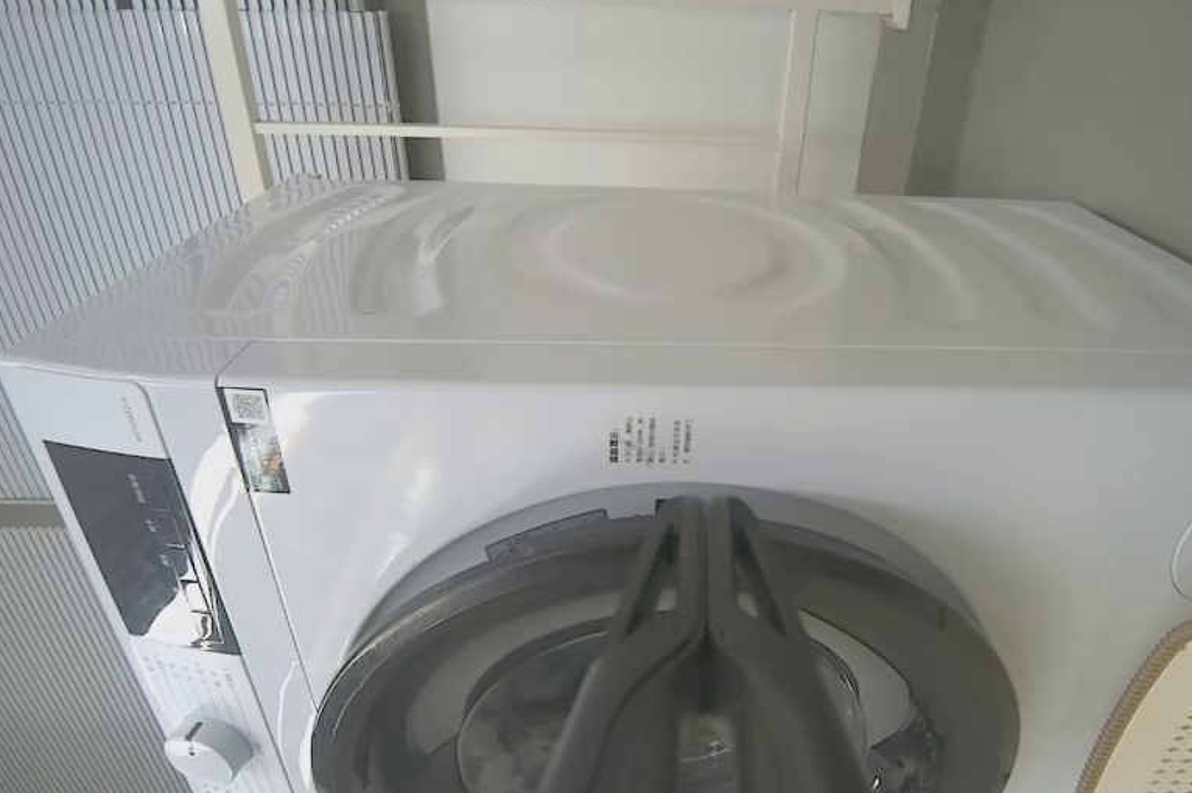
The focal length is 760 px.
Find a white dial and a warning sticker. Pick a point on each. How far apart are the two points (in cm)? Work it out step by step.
White dial: pixel (206, 747), depth ≈ 52.0 cm
Warning sticker: pixel (648, 439), depth ≈ 40.4 cm
Offset across the image ≈ 38.4 cm
Depth offset = 52.0 − 40.4 = 11.6 cm
Distance = √(offset across the image² + depth offset²) = √(38.4² + 11.6²) = 40.1 cm
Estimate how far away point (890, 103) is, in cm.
101.9
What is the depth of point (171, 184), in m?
1.097
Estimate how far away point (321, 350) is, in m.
0.412
